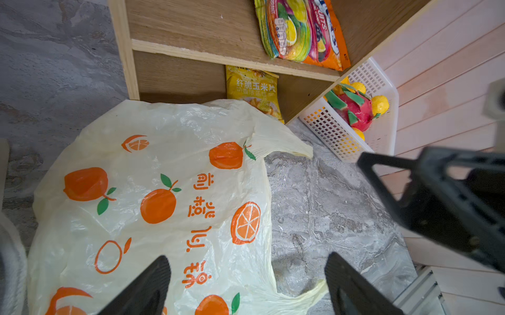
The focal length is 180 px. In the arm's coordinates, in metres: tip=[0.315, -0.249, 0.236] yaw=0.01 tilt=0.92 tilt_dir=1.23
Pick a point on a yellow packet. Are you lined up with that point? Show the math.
Yellow packet: at (254, 90)
Where the gripper would land, going straight down: (197, 250)
Error right in the picture ≈ 0.100 m
Error up in the picture ≈ 0.291 m
Picture right, in the arm's axes = (cos(yaw), sin(yaw)) = (cos(0.01), sin(0.01)) = (1.000, 0.010)
Picture up, in the arm's axes = (-sin(yaw), cos(yaw)) = (-0.010, 1.000)
Move = error right * picture right + error up * picture up = 0.100 * (1.000, 0.010) + 0.291 * (-0.010, 1.000) = (0.097, 0.292) m
New position = tip + move = (0.315, -0.249) + (0.097, 0.292) = (0.412, 0.043) m
Length of the move = sqrt(0.097^2 + 0.292^2) = 0.308 m
Lined up (within 0.02 m)? 0.308 >= 0.02, so no
